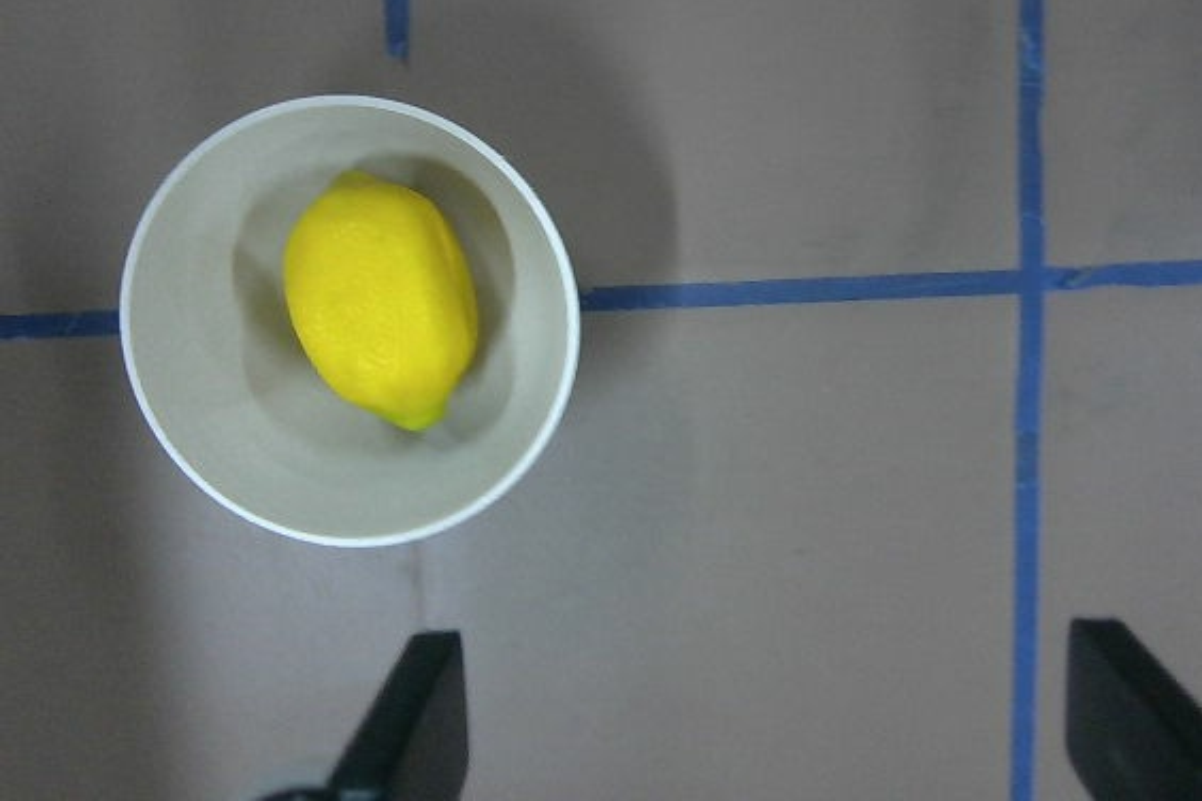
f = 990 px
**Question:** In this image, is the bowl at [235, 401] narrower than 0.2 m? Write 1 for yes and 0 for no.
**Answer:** 1

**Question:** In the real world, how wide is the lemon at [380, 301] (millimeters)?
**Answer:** Just about 73 mm.

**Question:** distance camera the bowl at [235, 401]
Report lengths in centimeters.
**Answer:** That's 35.7 cm.

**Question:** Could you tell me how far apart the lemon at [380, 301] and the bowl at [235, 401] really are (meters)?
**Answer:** Close to 0.072 m.

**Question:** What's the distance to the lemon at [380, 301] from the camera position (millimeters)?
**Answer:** The lemon at [380, 301] sits about 336 mm away.

